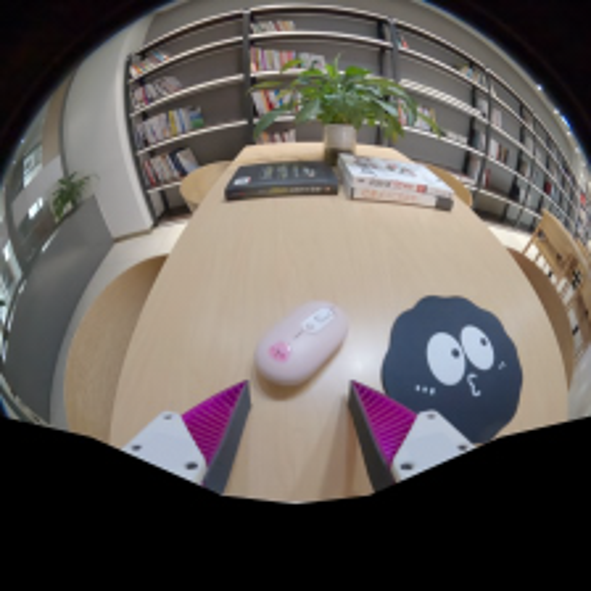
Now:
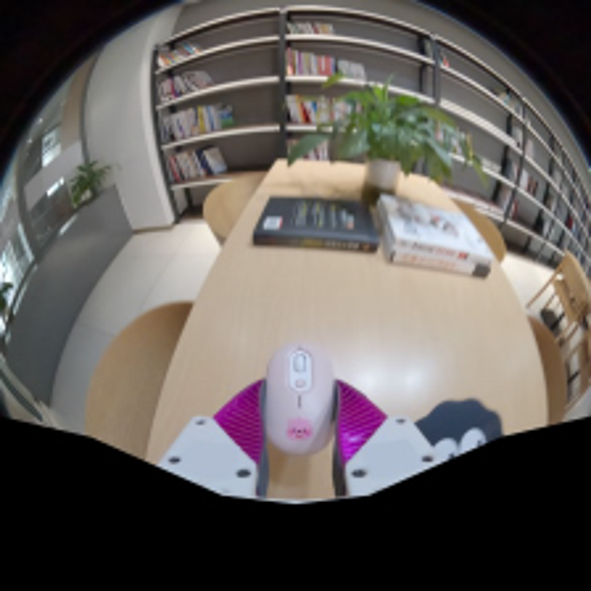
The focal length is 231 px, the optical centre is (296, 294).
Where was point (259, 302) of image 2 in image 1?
[232, 236]
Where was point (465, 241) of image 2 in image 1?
[423, 179]
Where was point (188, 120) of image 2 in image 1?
[160, 124]
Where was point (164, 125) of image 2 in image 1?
[138, 131]
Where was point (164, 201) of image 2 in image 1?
[142, 206]
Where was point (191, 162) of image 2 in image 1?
[165, 164]
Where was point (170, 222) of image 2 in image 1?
[148, 226]
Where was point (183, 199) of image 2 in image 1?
[159, 202]
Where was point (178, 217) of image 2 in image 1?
[156, 220]
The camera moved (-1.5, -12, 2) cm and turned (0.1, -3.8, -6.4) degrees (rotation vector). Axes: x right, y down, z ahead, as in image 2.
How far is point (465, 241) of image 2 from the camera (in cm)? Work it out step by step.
In image 1: (423, 179)
Lens distortion: too large to triangulate
Depth ≈ 40.2 cm
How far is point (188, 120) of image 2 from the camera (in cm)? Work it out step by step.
In image 1: (160, 124)
Lens distortion: too large to triangulate
Depth ≈ 132.7 cm
